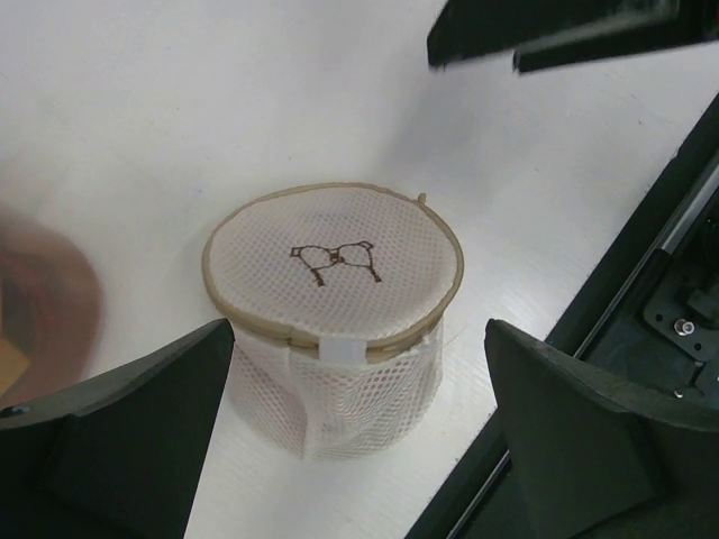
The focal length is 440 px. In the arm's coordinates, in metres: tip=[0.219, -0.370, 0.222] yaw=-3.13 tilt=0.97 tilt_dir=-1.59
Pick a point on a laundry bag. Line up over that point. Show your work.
Laundry bag: pixel (333, 277)
Where the gripper would land: (352, 322)
Offset right in the picture: about -0.012 m
Offset up in the picture: about 0.025 m
Picture right, in the arm's axes = (cos(yaw), sin(yaw)) = (cos(-3.13), sin(-3.13)) = (-1.000, -0.012)
Picture up, in the arm's axes = (-sin(yaw), cos(yaw)) = (0.012, -1.000)
Move = offset right * picture right + offset up * picture up = -0.012 * (-1.000, -0.012) + 0.025 * (0.012, -1.000) = (0.012, -0.025) m
Goal = tip + move = (0.219, -0.370) + (0.012, -0.025) = (0.231, -0.395) m
Distance to move = sqrt(0.012^2 + (-0.025)^2) = 0.028 m
Lined up before moving (within 0.02 m)? 0.028 >= 0.02, so no
